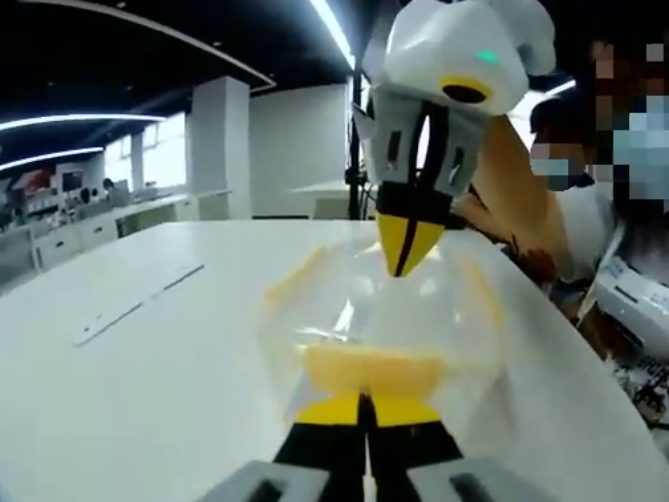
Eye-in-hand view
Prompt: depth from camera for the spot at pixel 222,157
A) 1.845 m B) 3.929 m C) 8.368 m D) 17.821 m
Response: B

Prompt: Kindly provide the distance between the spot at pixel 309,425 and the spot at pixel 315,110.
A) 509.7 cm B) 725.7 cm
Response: A

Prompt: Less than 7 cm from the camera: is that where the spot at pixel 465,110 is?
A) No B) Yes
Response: A

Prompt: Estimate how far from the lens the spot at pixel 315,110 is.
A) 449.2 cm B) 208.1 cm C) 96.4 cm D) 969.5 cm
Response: A

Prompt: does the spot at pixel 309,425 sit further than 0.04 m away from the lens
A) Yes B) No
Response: A

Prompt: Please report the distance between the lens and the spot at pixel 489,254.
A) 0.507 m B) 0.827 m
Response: A

